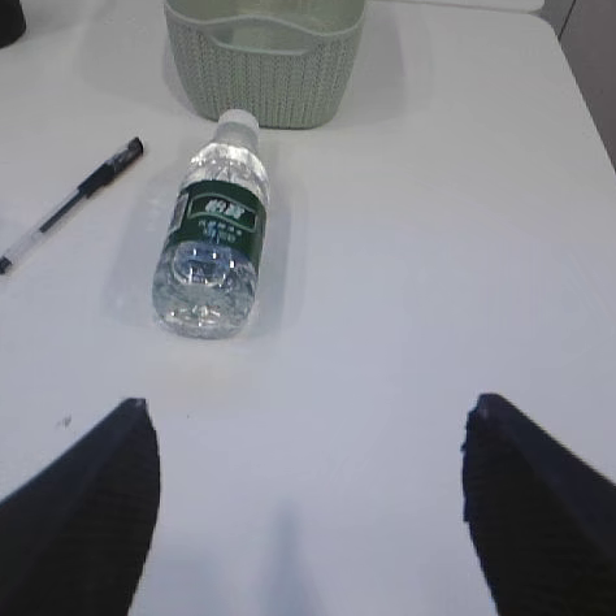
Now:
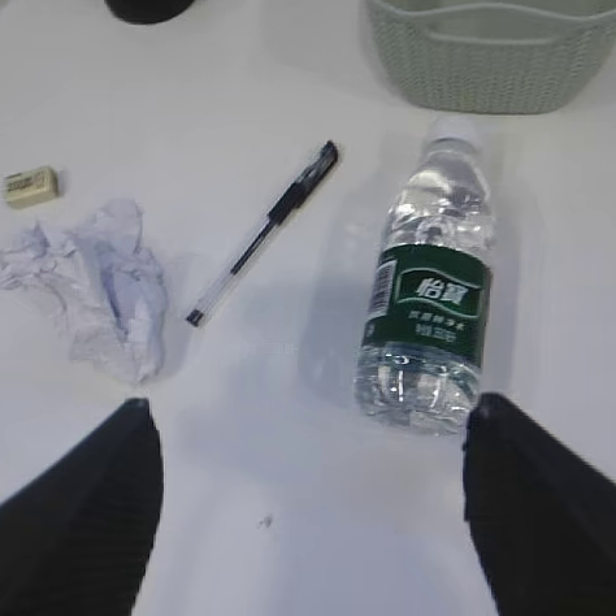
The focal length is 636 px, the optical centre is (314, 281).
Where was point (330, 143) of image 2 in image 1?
[137, 139]
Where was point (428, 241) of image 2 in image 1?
[214, 180]
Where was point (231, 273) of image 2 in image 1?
[40, 231]
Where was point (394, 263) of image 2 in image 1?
[187, 195]
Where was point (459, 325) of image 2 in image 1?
[238, 231]
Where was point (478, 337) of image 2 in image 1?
[254, 248]
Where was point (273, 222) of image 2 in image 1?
[82, 193]
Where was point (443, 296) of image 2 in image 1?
[226, 212]
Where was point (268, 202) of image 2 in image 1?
[79, 181]
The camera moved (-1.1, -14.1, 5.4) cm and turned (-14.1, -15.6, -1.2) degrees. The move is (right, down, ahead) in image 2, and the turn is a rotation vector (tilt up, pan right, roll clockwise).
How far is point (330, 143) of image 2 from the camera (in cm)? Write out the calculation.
Match in image 1: (137, 139)
Lens distortion: small
With the camera's turn undone = (137, 139) rotated by (14.1, 15.6, 1.2) degrees = (313, -32)
Disparity in y = -32 - 143 = -175 px
Pixels from centre = -32 - 281 = -313 px
Depth = (focal length × move down - pixels from centre × move ahead) / disparity = (636 × (-14.1) - (-313) × 5.4) / (-175) = (-8967.6 - (-1690.2)) / (-175) = -7277.4 / (-175) = 41.6 cm
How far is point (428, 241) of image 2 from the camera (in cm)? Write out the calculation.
Match in image 1: (214, 180)
Lens distortion: small
With the camera's turn undone = (214, 180) rotated by (14.1, 15.6, 1.2) degrees = (392, 9)
Disparity in y = 9 - 241 = -232 px
Pixels from centre = 9 - 281 = -272 px
Depth = (focal length × move down - pixels from centre × move ahead) / disparity = (636 × (-14.1) - (-272) × 5.4) / (-232) = (-8967.6 - (-1468.8)) / (-232) = -7498.8 / (-232) = 32.3 cm
